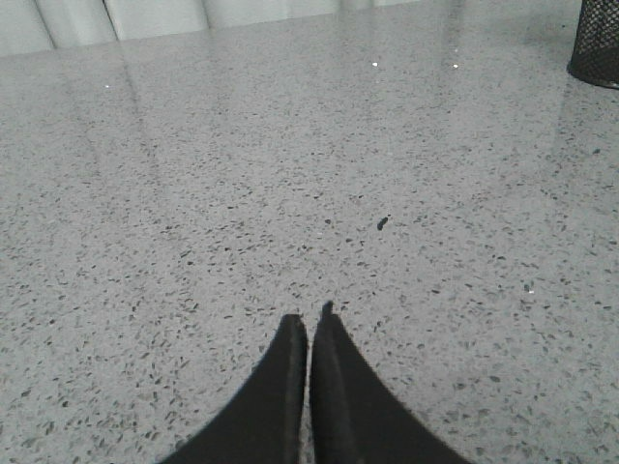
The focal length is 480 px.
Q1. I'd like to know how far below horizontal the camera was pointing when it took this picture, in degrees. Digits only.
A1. 37

